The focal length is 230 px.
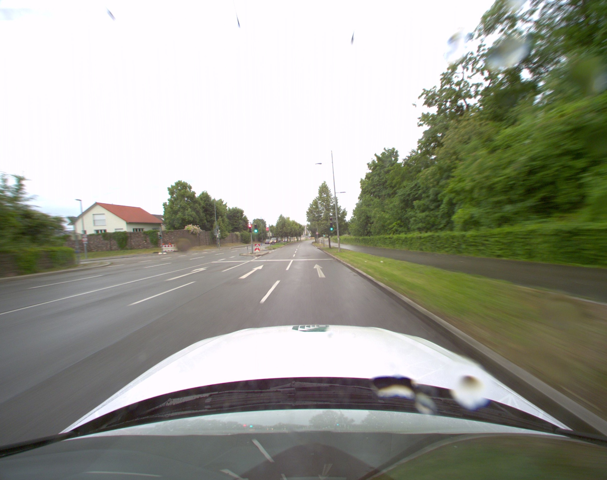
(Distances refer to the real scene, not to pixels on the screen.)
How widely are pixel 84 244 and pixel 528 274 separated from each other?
1960 inches

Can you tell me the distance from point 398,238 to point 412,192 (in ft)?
15.0

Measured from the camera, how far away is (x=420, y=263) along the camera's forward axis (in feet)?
28.8

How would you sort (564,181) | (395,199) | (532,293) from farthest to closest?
(395,199), (564,181), (532,293)

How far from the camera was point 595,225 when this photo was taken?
6.16 metres

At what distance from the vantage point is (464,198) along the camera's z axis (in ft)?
46.7

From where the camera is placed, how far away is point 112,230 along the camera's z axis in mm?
42482

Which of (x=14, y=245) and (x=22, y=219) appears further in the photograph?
(x=22, y=219)

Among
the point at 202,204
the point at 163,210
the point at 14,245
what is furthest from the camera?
the point at 202,204

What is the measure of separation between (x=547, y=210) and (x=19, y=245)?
26.0 m

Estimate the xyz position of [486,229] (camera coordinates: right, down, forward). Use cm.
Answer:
(812, -39, 1032)

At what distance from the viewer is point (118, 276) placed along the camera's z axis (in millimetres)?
10302

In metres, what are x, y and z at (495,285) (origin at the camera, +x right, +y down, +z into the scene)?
(4.00, 0.98, 4.83)

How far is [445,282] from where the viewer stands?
572 cm

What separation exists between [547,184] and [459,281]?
9.52 m

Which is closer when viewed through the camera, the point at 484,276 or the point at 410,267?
the point at 484,276

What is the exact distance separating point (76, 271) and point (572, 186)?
79.8 ft

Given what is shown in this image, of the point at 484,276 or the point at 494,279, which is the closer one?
the point at 494,279

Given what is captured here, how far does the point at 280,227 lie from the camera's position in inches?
2372

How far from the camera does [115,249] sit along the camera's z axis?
35.2m

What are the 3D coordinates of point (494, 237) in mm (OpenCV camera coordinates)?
(8092, -59, 9823)

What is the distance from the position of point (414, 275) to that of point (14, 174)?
23.3 m

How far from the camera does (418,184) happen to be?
21206 millimetres
